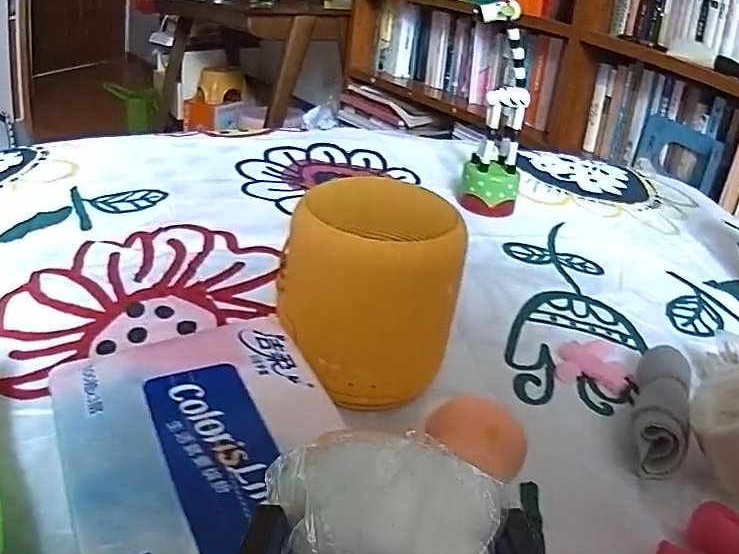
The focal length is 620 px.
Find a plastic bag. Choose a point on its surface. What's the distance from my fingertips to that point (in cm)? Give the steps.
Where the fingertips would meet: pixel (385, 522), depth ≈ 13.1 cm
Plastic bag: pixel (392, 521), depth ≈ 10.8 cm
Forward = object depth - fingertip depth = 10.8 - 13.1 = -2.3 cm
Right of the fingertips ≈ 0.1 cm
Down from the fingertips ≈ -0.6 cm
Straight-line distance = sqrt(forward^2 + right^2 + down^2) = sqrt((-2.3)^2 + 0.1^2 + (-0.6)^2) = 2.4 cm
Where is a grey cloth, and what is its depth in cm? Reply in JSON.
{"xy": [659, 417], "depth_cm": 23.9}
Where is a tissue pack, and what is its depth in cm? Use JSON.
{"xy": [170, 435], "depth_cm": 16.8}
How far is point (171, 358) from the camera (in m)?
0.20
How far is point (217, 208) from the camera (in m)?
0.40
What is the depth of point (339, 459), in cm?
11.6
